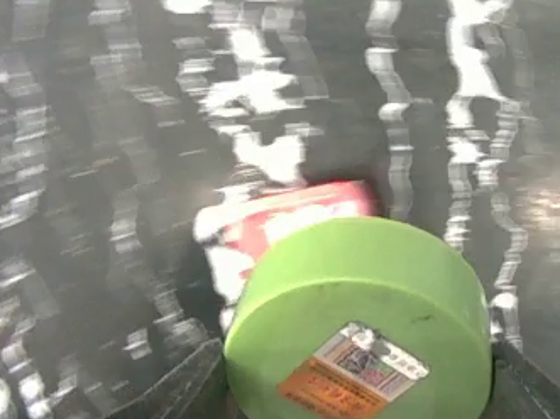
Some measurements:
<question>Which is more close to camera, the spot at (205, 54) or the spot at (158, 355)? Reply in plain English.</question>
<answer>That's the spot at (205, 54).</answer>
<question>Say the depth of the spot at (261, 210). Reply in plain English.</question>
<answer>That's 389 mm.</answer>
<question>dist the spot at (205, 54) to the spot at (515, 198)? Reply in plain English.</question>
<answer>Looks like 170 mm.</answer>
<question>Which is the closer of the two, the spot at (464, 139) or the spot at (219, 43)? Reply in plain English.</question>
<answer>The closer one is the spot at (464, 139).</answer>
